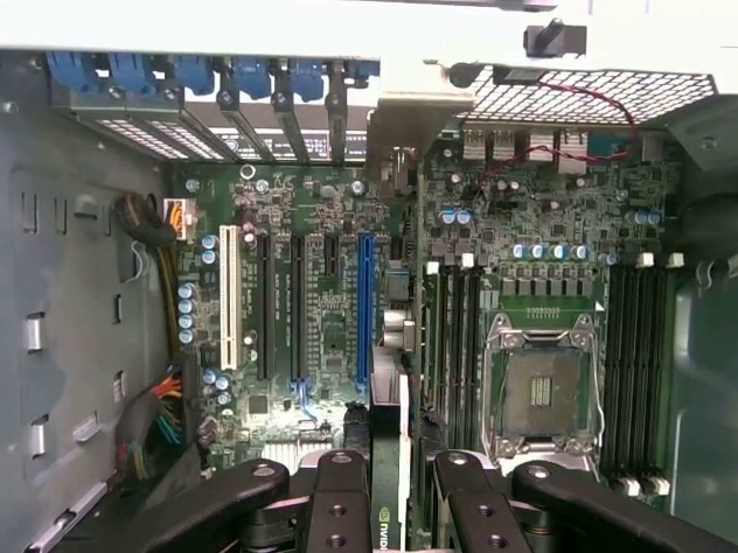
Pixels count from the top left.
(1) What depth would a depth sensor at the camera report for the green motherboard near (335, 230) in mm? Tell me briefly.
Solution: 285 mm or so.
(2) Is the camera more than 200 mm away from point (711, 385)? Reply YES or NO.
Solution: YES
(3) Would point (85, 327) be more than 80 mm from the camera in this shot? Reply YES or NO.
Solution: YES
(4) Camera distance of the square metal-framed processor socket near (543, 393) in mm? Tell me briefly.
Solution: Maybe 298 mm.
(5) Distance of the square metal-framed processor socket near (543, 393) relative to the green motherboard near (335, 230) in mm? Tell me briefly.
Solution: Best guess: 171 mm.
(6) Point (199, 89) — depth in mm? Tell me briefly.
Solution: Maybe 165 mm.
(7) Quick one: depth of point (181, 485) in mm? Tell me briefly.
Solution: Depth: 239 mm.
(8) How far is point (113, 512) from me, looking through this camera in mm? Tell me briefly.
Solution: I'd estimate 190 mm.
